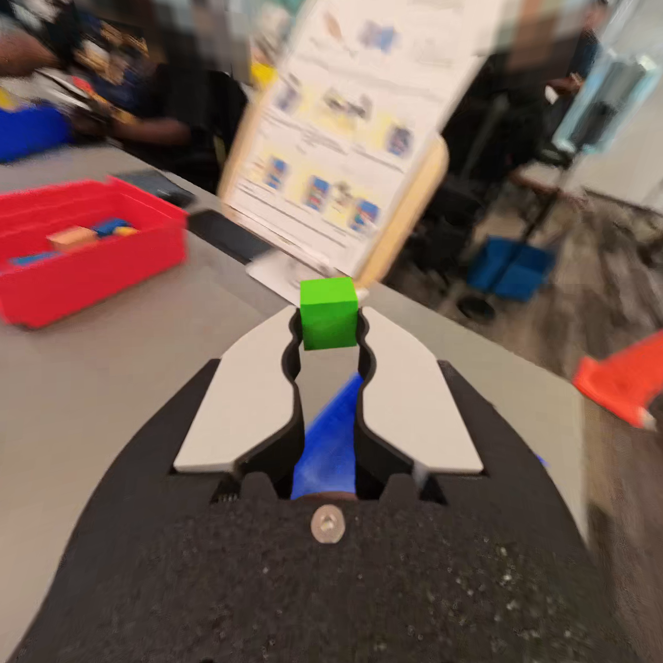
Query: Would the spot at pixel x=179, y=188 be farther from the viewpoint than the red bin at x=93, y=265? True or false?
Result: True
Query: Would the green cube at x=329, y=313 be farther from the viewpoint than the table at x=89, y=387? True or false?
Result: False
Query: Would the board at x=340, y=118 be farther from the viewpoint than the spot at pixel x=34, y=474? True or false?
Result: True
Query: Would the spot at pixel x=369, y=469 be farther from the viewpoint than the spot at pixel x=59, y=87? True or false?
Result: False
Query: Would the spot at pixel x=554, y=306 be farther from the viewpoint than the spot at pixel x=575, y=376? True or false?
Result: True
